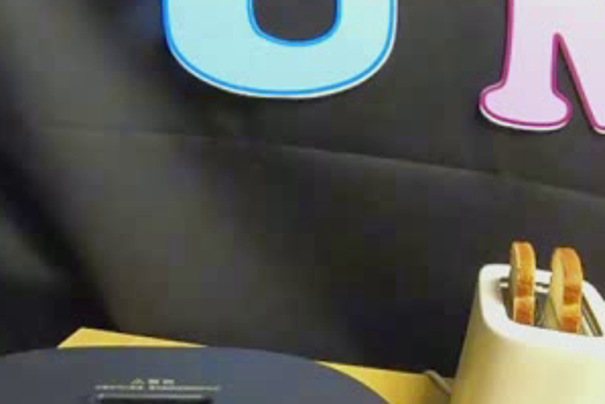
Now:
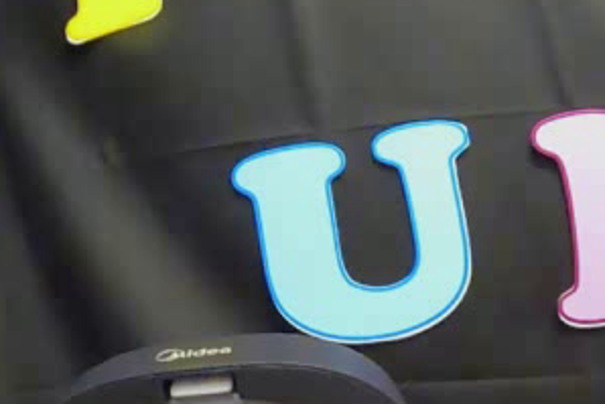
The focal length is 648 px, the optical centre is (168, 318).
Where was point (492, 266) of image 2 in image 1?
[416, 45]
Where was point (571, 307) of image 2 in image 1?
[494, 102]
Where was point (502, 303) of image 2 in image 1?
[421, 83]
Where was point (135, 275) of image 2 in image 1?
[13, 10]
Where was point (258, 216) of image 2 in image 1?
out of view
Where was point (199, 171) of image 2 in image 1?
out of view
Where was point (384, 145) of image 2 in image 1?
out of view
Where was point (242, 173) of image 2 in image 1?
out of view
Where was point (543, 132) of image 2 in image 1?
out of view
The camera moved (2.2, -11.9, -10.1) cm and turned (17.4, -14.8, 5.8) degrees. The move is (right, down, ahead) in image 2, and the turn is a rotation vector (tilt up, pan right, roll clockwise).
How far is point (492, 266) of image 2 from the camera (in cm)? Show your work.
Same point in image 1: (416, 45)
Lens distortion: too large to triangulate
Estimated depth ≈ 76.0 cm
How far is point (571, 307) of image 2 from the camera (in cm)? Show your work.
Same point in image 1: (494, 102)
Lens distortion: too large to triangulate
Estimated depth ≈ 71.3 cm
